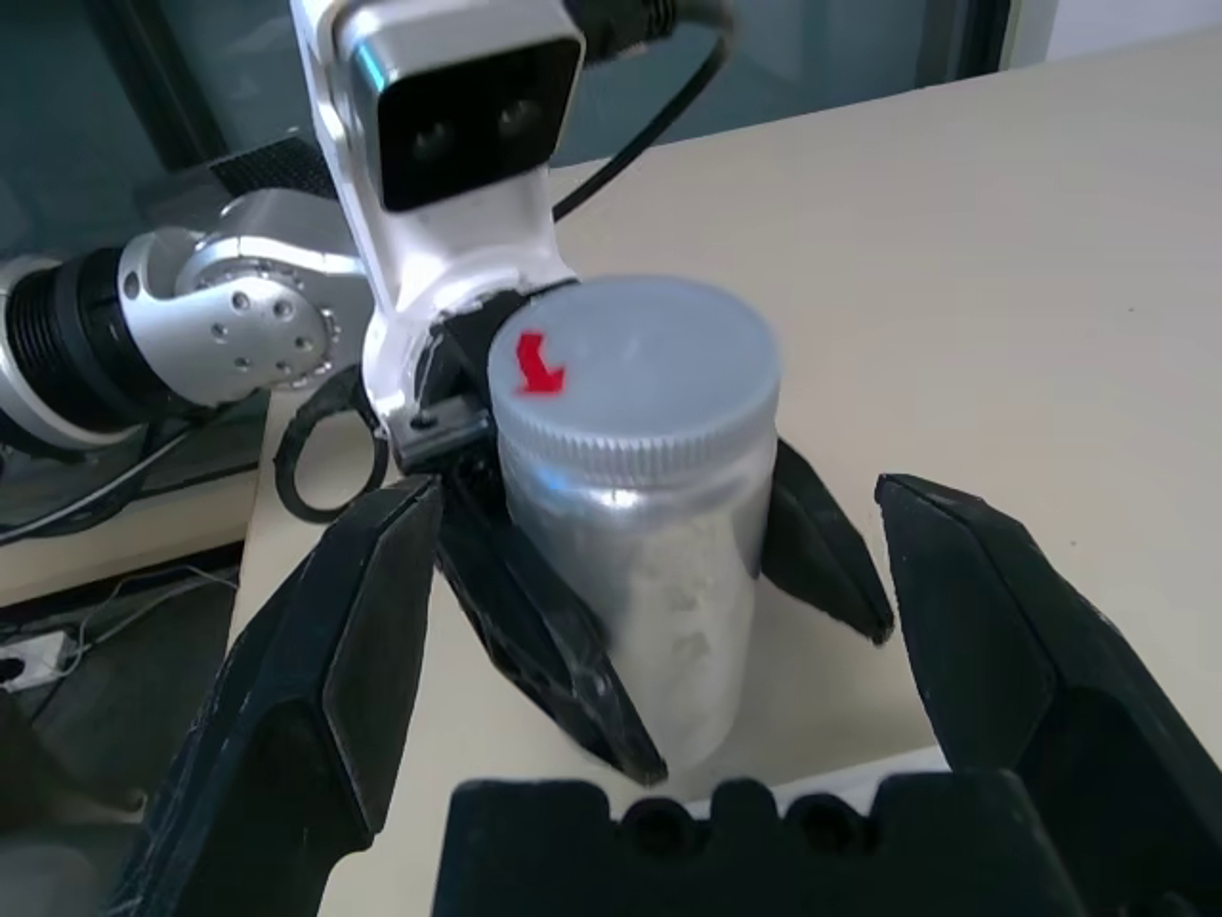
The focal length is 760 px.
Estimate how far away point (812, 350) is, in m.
0.44
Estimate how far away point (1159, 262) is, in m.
0.45
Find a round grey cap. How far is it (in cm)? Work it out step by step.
Pixel: (625, 381)
Endpoints: (489, 381), (778, 381)
Span in pixels = 778 - 489 = 289 px
Actual span ≈ 4.9 cm
Distance = focal length × actual span / span in pixels = 760 × 4.9 / 289 = 12.9 cm
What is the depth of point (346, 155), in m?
0.16
